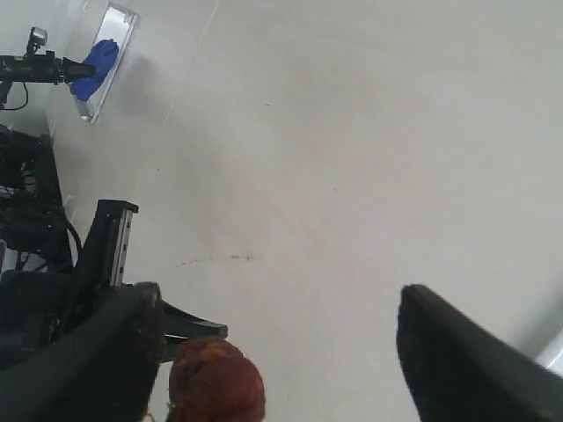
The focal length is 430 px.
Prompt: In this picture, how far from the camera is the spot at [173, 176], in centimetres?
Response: 67.6 cm

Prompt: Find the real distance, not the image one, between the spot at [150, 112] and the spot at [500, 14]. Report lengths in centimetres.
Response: 66.2 cm

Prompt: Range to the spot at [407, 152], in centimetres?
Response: 34.8 cm

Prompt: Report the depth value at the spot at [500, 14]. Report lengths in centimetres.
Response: 32.1 cm

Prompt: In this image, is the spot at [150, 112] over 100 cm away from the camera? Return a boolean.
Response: False

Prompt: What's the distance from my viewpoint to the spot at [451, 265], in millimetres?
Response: 292 mm

